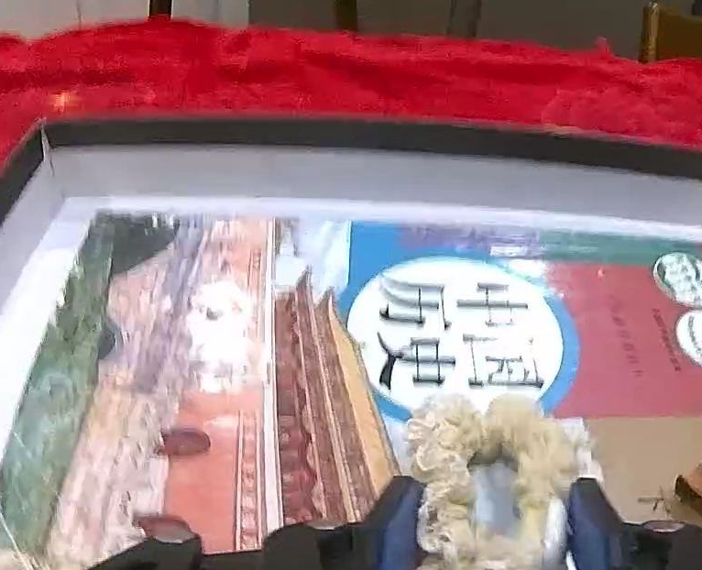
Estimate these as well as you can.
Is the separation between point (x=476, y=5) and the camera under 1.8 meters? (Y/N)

Y

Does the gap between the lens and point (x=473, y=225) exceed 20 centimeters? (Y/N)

Y

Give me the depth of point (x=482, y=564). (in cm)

About 13.1 centimeters.

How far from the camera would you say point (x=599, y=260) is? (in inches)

10.1 inches, roughly.

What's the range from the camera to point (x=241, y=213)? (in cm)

27.3 centimeters from the camera.

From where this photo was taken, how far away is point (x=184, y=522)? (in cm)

I'd say 17.6 centimeters.

